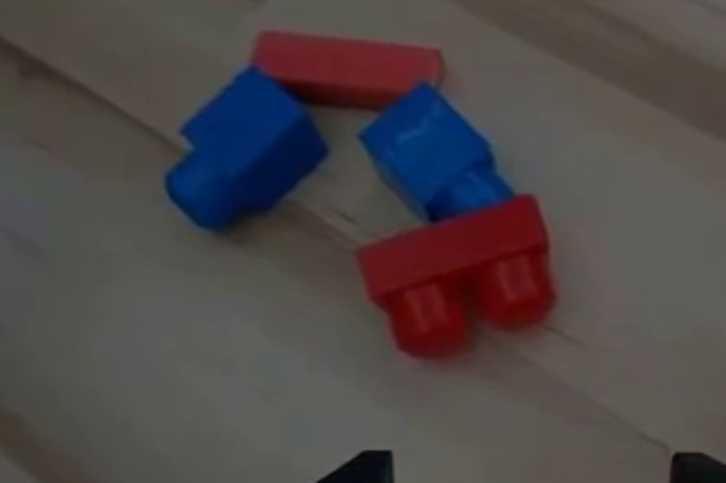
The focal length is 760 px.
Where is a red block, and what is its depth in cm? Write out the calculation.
Location: (337, 71)
Edges: (254, 63), (438, 82)
Size in the image = √((438 - 254)² + (82 - 63)²) = 185 px
Actual size ≈ 7.5 cm
Distance from the camera = focal length · actual size / size in the image = 760 · 7.5 / 185 = 30.8 cm
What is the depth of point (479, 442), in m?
0.271
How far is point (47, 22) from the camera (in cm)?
34.0
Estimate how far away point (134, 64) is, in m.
0.329
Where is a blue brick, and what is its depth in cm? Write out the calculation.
Location: (260, 148)
Edges: (182, 209), (297, 102)
Size in the image = √((297 - 182)² + (209 - 102)²) = 157 px
Actual size ≈ 5.8 cm
Distance from the camera = focal length · actual size / size in the image = 760 · 5.8 / 157 = 28.1 cm
